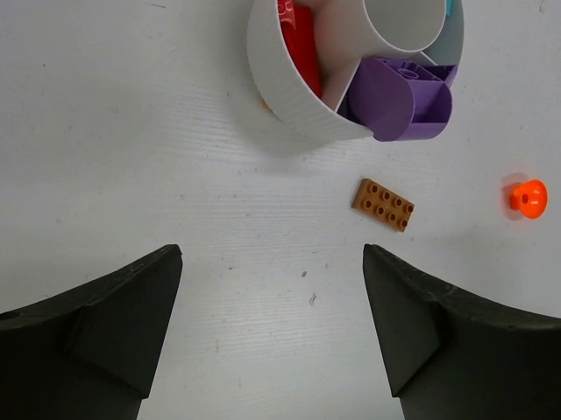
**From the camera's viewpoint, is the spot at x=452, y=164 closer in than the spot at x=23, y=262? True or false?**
false

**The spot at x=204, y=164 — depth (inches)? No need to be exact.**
11 inches

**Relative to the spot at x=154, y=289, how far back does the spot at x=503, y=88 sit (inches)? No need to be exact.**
11 inches

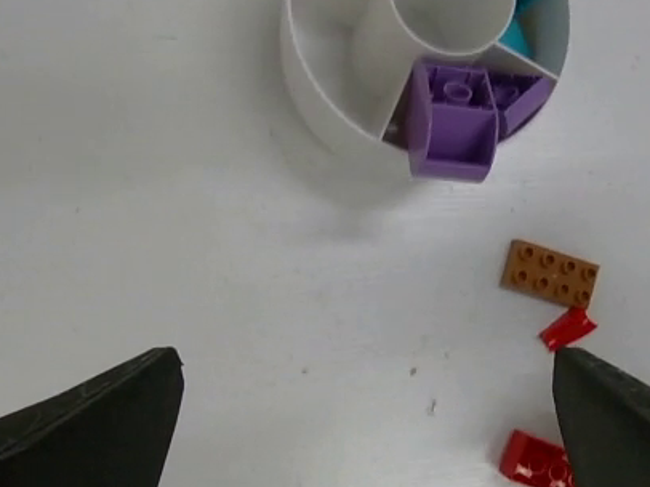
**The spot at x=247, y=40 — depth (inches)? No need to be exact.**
16 inches

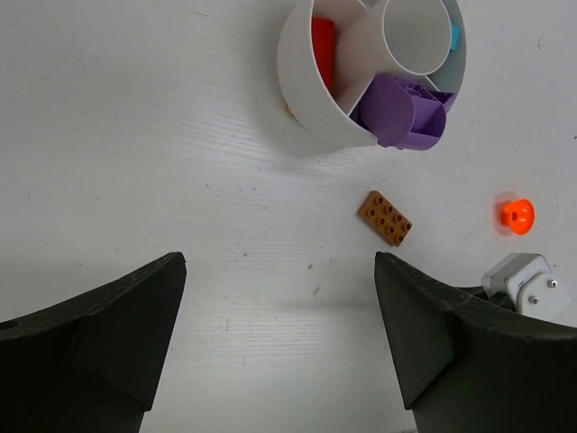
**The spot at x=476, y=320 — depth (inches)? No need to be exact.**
3 inches

